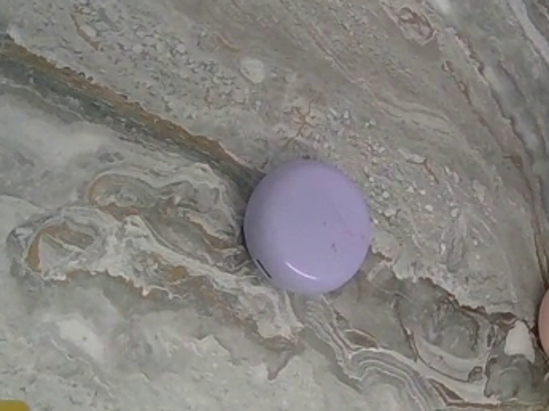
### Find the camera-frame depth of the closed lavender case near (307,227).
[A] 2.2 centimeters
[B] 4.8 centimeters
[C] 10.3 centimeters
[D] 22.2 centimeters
[D] 22.2 centimeters

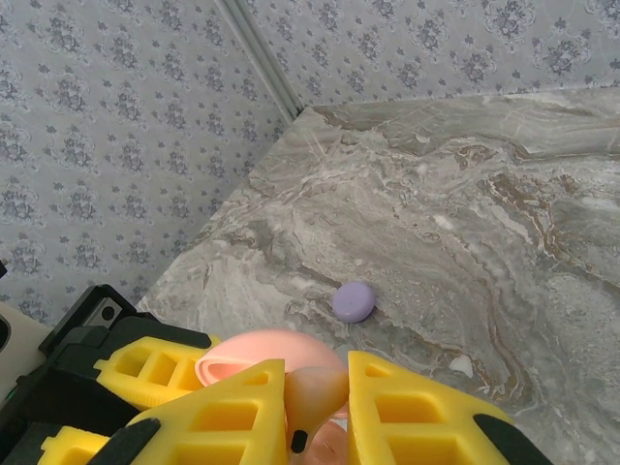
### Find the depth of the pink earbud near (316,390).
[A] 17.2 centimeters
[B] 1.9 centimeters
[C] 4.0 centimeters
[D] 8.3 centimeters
[D] 8.3 centimeters

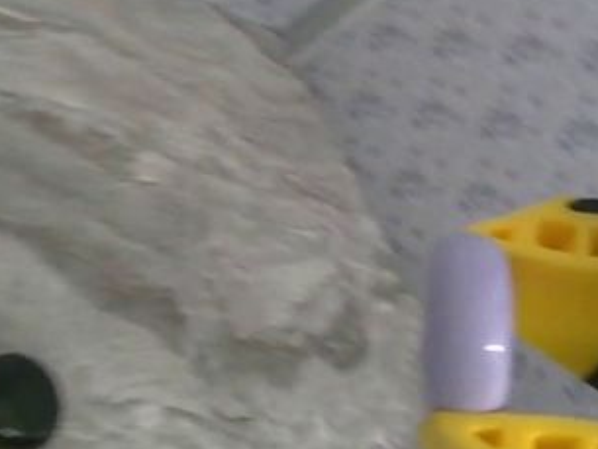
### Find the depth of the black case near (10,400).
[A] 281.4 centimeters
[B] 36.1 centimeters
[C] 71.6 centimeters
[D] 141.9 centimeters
[B] 36.1 centimeters

